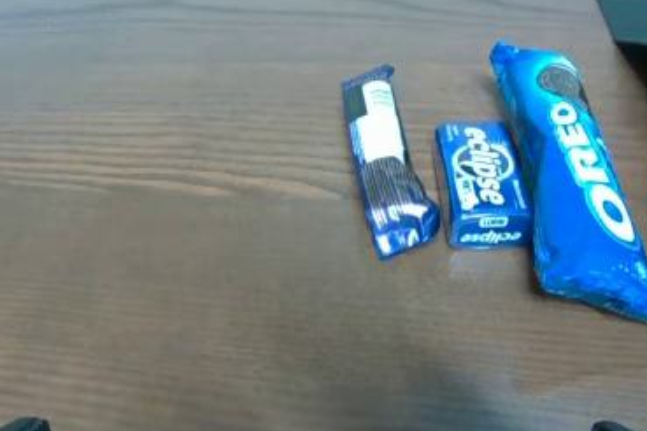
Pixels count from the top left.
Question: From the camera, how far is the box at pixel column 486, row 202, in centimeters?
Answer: Approximately 27.4 centimeters.

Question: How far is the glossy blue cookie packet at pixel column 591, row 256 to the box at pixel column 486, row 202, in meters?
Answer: Approximately 0.058 meters.

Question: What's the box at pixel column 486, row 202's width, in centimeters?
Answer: Approximately 3.9 centimeters.

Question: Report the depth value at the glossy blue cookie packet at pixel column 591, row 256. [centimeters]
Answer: Approximately 23.3 centimeters.

